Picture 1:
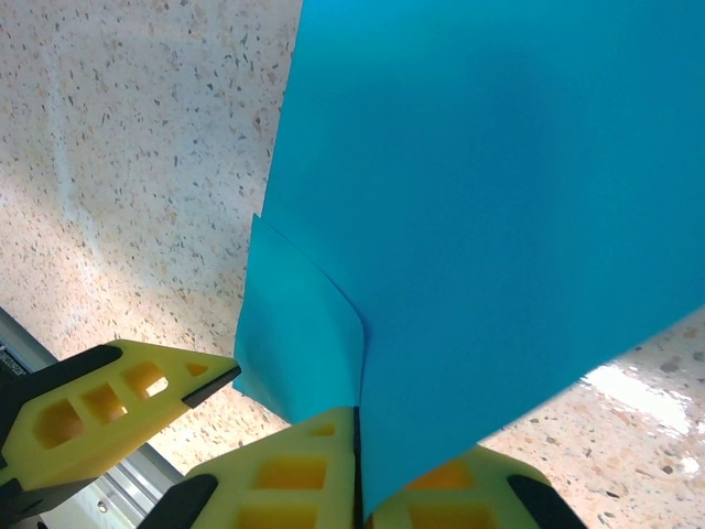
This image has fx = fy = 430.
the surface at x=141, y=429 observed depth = 12 cm
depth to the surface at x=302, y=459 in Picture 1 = 7 cm
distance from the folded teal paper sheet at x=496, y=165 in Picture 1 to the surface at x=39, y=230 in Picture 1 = 27 cm
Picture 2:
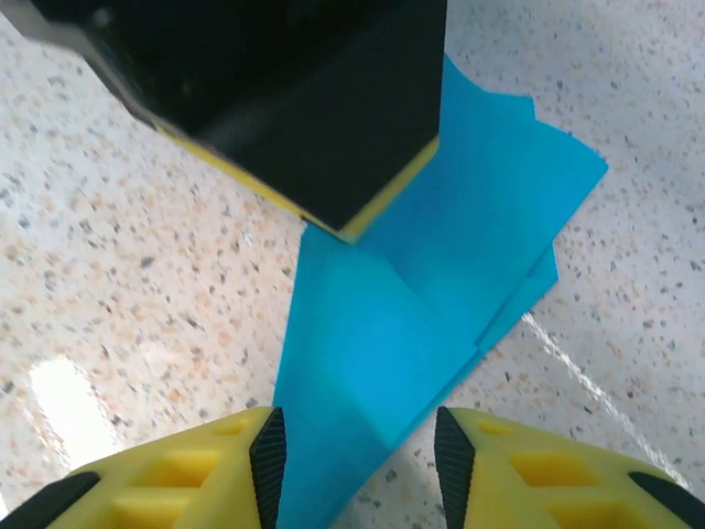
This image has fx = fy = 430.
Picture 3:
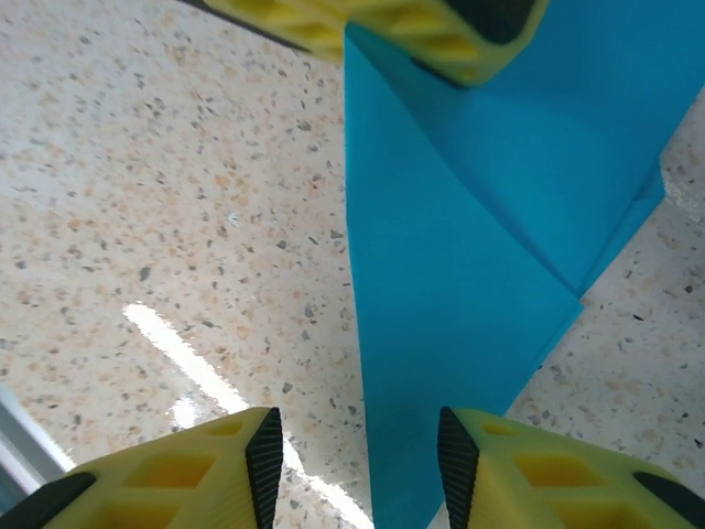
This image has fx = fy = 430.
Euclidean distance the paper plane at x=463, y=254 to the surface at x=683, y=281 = 6 cm
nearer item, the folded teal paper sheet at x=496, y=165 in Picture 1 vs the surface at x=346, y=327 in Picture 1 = the folded teal paper sheet at x=496, y=165 in Picture 1
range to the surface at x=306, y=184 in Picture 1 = 13 cm
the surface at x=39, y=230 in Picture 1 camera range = 26 cm
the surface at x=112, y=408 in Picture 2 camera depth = 13 cm
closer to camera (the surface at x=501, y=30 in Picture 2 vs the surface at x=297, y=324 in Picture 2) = the surface at x=297, y=324 in Picture 2
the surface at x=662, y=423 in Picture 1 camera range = 10 cm
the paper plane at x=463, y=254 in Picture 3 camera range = 12 cm
